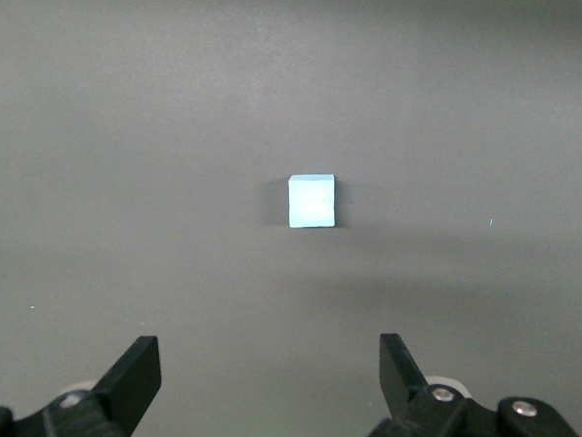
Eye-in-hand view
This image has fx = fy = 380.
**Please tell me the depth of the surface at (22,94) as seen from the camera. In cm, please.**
54.9

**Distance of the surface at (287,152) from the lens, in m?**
0.534

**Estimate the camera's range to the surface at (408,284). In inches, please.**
22.0

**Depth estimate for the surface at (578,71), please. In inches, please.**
18.8

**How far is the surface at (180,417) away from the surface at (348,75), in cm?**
60.9

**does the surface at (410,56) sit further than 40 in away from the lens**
no

